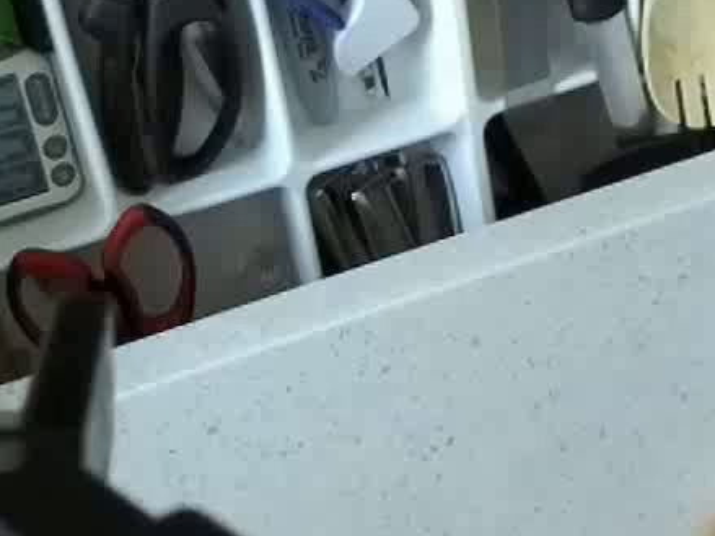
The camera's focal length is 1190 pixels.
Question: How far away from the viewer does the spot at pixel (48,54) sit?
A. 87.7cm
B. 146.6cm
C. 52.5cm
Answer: C.

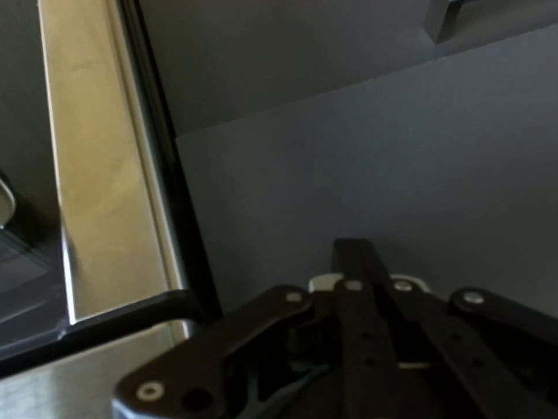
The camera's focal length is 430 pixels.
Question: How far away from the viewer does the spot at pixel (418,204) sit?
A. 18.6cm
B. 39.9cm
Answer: A.

